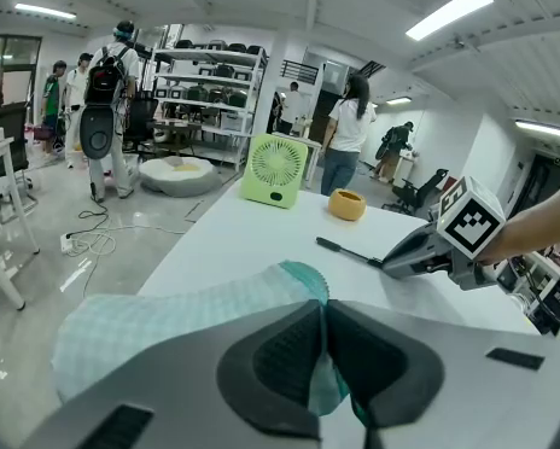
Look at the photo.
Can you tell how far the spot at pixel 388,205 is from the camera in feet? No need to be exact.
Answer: approximately 10ft
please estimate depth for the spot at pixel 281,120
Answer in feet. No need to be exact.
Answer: approximately 11ft
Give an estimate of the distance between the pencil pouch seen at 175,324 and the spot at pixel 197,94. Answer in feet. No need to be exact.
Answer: approximately 11ft
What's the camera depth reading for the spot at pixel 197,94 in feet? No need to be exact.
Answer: approximately 8ft
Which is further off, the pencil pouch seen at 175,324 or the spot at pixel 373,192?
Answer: the spot at pixel 373,192
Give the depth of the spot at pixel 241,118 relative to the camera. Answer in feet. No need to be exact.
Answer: approximately 9ft
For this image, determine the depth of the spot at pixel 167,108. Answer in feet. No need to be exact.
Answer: approximately 10ft
